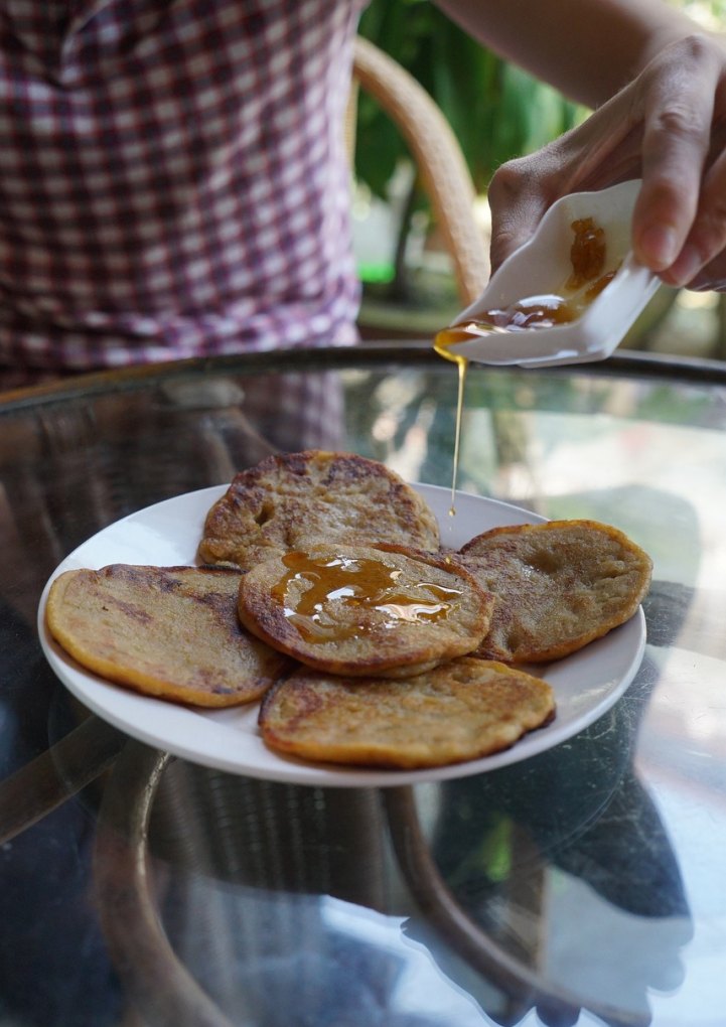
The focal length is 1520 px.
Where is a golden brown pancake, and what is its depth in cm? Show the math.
Pixel: (405, 714)
Opposite edges: (259, 722), (553, 706)
Size in pixels = √((553 - 259)² + (722 - 706)²) = 294 px
Real size ≈ 10.8 cm
Depth = focal length · real size / size in pixels = 1520 · 10.8 / 294 = 55.8 cm
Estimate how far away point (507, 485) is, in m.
0.806
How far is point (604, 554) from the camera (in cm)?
66.5
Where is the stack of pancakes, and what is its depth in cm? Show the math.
Pixel: (354, 615)
Opposite edges: (46, 615), (629, 615)
Size in pixels = 629 - 46 = 583 px
Real size ≈ 23.7 cm
Depth = focal length · real size / size in pixels = 1520 · 23.7 / 583 = 61.8 cm
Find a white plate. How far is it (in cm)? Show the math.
Pixel: (240, 723)
Opposite edges: (42, 636), (629, 682)
Size in pixels = √((629 - 42)² + (682 - 636)²) = 589 px
Real size ≈ 22.2 cm
Depth = focal length · real size / size in pixels = 1520 · 22.2 / 589 = 57.3 cm
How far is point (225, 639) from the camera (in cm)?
61.0
